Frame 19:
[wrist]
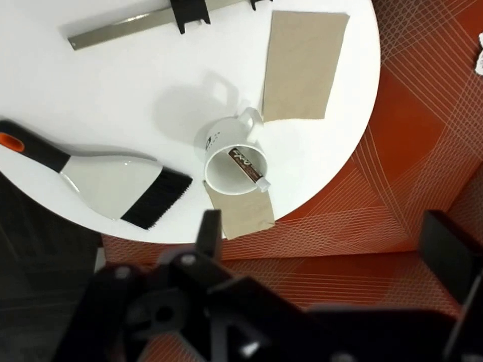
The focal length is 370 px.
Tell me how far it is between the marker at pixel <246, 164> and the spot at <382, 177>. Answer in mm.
734 millimeters
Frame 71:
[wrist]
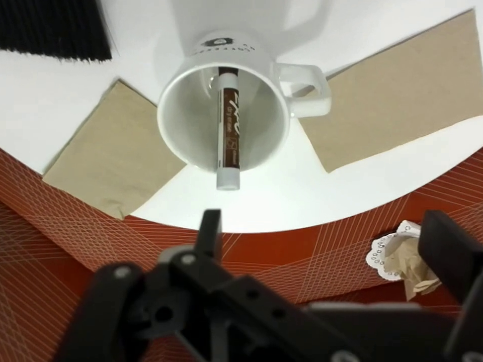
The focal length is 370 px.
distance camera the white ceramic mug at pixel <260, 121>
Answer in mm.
304 millimeters
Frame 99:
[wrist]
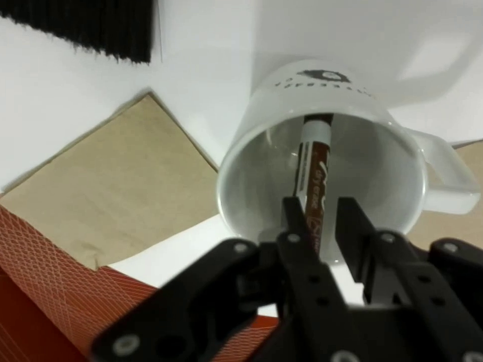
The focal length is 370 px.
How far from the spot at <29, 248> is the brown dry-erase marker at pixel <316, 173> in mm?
754 millimeters
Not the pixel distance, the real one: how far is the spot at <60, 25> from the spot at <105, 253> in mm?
202 millimeters
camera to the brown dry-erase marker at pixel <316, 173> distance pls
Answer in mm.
191 millimeters
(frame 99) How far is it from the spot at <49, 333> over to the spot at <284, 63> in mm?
940 millimeters
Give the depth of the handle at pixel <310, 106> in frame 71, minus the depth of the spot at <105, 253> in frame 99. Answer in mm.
-71 millimeters
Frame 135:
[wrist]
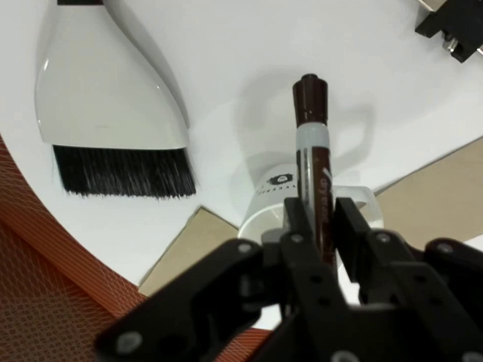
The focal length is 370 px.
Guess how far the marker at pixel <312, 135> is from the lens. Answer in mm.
171 millimeters
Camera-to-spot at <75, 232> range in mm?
457 millimeters
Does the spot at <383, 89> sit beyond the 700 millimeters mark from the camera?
nope
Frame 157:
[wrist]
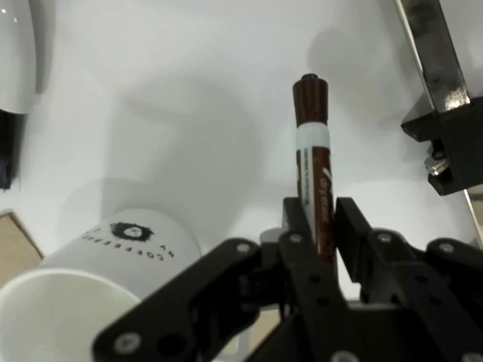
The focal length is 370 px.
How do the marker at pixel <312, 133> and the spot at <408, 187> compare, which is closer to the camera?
the marker at pixel <312, 133>
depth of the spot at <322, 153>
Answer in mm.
168 millimeters
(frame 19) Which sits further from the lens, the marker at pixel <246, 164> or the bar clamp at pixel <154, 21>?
the marker
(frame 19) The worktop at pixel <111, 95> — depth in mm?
523 millimeters
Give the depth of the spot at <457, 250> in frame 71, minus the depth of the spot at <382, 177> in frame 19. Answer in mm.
-1012 millimeters
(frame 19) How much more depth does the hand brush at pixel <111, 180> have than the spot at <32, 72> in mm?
112 millimeters
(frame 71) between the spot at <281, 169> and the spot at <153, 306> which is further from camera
the spot at <281, 169>
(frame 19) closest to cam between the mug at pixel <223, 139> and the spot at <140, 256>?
the mug at pixel <223, 139>
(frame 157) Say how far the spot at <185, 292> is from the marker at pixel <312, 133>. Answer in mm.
101 millimeters
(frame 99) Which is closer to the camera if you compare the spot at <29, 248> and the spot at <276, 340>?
the spot at <276, 340>
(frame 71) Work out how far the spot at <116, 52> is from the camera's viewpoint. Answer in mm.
324 millimeters
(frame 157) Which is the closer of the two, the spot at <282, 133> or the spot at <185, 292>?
the spot at <185, 292>
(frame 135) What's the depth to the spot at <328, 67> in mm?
315 millimeters
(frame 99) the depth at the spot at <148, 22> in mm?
204 millimeters
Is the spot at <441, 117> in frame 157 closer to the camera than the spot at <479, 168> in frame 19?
yep
